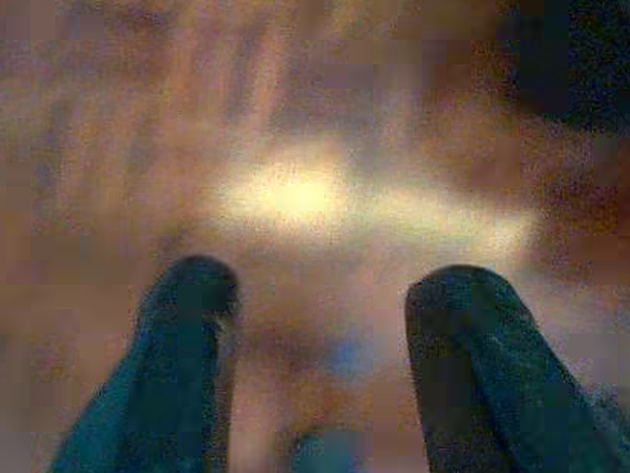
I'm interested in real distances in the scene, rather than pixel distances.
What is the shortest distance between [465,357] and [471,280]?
2.1 centimetres

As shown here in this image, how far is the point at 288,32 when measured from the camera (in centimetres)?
67.4

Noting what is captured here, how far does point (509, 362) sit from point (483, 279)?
0.03m

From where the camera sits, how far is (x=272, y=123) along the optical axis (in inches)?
26.11

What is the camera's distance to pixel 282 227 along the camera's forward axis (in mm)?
653

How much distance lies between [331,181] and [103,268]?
0.26 m

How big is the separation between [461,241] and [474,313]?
1.963ft

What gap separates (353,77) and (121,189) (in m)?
0.27

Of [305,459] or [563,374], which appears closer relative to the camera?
[563,374]

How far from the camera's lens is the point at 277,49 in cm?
67.1

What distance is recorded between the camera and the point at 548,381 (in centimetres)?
6.9

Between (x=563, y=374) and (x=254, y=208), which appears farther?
(x=254, y=208)

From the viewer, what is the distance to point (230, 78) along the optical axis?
0.67 meters

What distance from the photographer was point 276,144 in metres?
0.66

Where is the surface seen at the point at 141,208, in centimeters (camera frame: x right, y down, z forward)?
(-18.1, -2.9, 64.8)

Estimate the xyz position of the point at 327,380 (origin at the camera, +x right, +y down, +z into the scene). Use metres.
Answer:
(0.013, 0.147, 0.636)

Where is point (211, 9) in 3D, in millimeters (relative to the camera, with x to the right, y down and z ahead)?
(-110, -242, 671)

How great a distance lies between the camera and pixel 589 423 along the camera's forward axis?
0.06 meters

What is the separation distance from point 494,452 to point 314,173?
60.3cm

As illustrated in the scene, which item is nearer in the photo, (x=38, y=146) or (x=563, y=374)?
(x=563, y=374)

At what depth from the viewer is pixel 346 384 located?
0.64m
